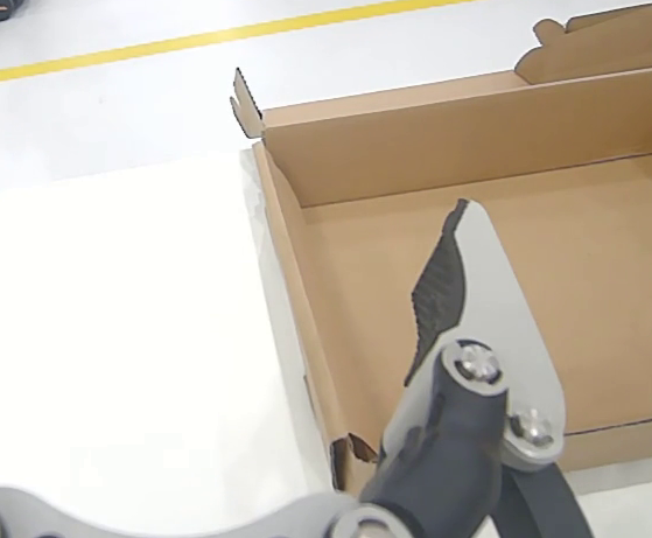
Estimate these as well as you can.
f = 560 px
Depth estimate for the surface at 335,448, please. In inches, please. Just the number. 9.9
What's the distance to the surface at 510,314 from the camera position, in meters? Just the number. 0.105
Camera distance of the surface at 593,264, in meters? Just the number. 0.398
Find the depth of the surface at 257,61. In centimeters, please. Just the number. 181.4
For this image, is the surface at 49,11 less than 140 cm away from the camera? No.
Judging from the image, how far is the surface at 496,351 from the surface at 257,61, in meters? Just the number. 1.868
